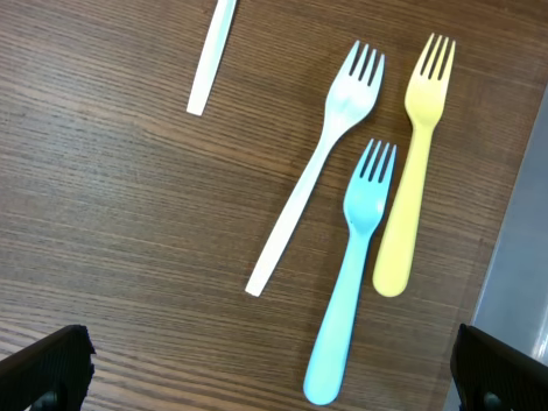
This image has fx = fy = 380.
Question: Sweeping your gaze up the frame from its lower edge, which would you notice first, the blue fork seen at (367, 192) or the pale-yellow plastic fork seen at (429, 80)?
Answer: The blue fork

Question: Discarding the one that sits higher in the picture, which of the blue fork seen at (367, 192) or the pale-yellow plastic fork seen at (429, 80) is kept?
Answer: The blue fork

